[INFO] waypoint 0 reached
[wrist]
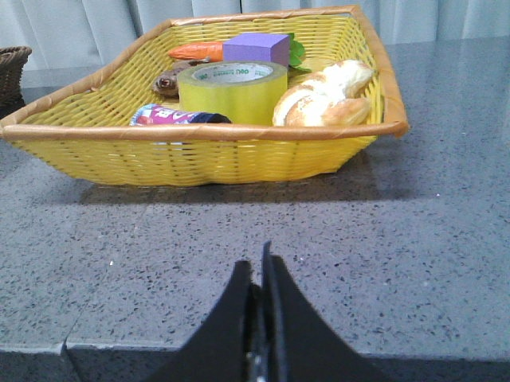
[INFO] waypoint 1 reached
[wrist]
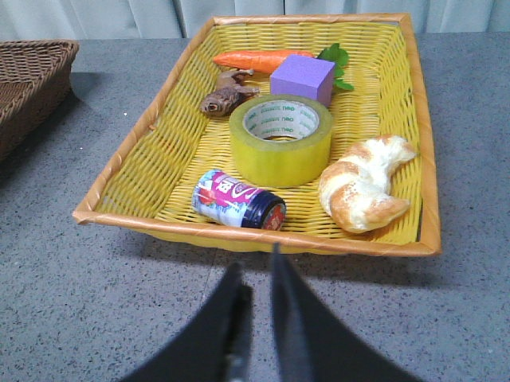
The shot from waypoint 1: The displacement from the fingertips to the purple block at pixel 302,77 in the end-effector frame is 5.2 cm right, 2.5 cm up and 37.0 cm forward.
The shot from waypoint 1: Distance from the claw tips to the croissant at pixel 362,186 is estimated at 23.5 cm.
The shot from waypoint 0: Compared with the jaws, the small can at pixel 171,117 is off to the left.
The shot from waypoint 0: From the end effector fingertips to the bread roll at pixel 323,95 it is 21.7 cm.
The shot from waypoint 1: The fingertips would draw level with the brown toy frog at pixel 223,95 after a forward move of 40.7 cm.
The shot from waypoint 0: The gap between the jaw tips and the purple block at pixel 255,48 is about 36.4 cm.
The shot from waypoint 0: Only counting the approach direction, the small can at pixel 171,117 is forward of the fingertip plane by 20.8 cm.
